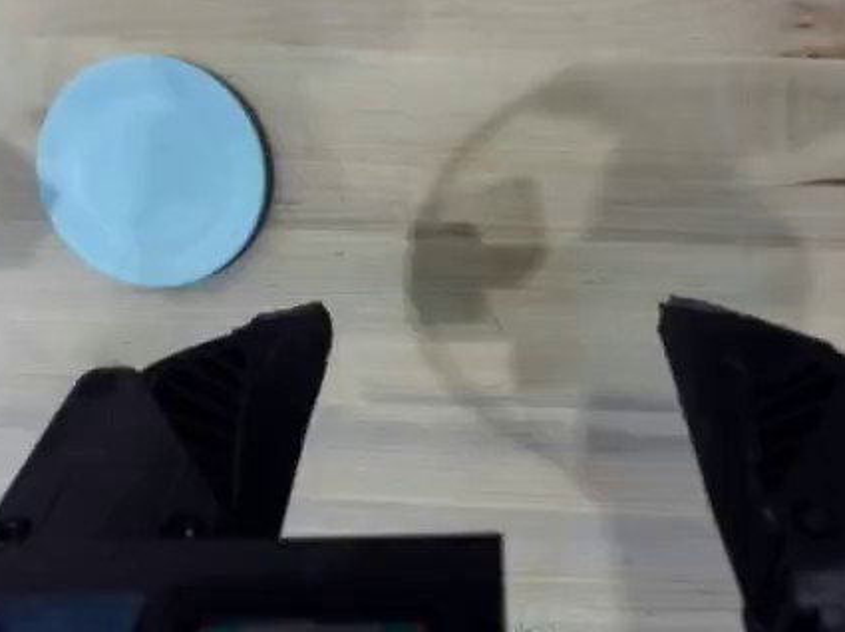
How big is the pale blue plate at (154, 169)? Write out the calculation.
True size ≈ 12.0 cm
Edges: (36, 171), (271, 171)
Size in pixels = 271 - 36 = 235 px
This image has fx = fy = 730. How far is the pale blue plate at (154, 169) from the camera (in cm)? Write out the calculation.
Depth = focal length × true size / size in pixels = 730 × 12.0 / 235 = 37.3 cm
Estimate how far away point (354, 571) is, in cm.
9.4
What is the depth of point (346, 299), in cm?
37.4
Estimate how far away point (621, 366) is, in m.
0.374
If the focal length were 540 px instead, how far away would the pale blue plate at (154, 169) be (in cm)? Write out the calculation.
Depth = focal length × true size / size in pixels = 540 × 12.0 / 235 = 27.6 cm
